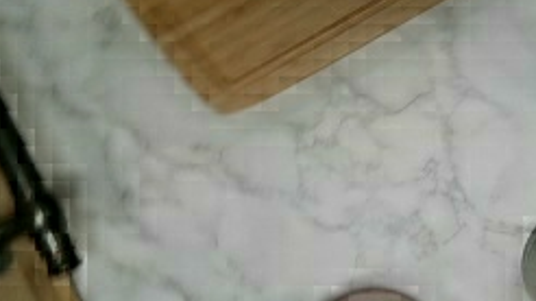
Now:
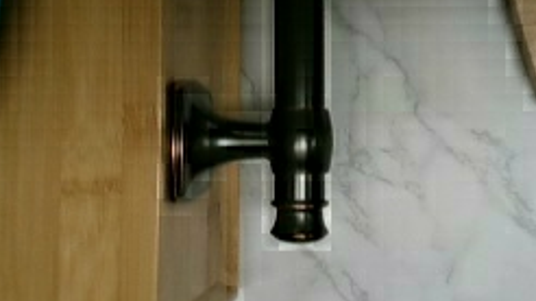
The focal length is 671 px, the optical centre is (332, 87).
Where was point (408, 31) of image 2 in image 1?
[123, 99]
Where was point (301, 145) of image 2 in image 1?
[39, 217]
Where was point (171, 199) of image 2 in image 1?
out of view
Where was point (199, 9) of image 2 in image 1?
out of view
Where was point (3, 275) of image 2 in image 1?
out of view
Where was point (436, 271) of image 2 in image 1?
[206, 244]
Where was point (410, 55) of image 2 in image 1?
[131, 114]
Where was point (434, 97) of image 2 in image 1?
[158, 134]
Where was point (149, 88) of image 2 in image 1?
out of view
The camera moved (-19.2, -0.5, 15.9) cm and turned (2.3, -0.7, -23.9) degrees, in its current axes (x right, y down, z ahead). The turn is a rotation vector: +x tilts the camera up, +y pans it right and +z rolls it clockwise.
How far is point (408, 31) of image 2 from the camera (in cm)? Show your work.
Same point in image 1: (123, 99)
Lens distortion: small
With the camera's turn undone = (123, 99) rotated by (-2.3, 0.7, 23.9) degrees = (139, 41)
Parallax in x = 139 - 408 = -269 px
Pixels from centre = 139 - 332 = -193 px
Depth = (focal length * move right - pixels from centre * move ahead) / parallax = (671 * (-19.2) - (-193) * 15.9) / (-269) = (-12883.2 - (-3068.7)) / (-269) = -9814.5 / (-269) = 36.5 cm
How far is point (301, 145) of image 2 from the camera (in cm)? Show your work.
Same point in image 1: (39, 217)
Lens distortion: small
With the camera's turn undone = (39, 217) rotated by (-2.3, 0.7, 23.9) degrees = (14, 115)
Parallax in x = 14 - 301 = -287 px
Pixels from centre = 14 - 332 = -318 px
Depth = (focal length * move right - pixels from centre * move ahead) / parallax = (671 * (-19.2) - (-318) * 15.9) / (-287) = (-12883.2 - (-5056.2)) / (-287) = -7827 / (-287) = 27.3 cm
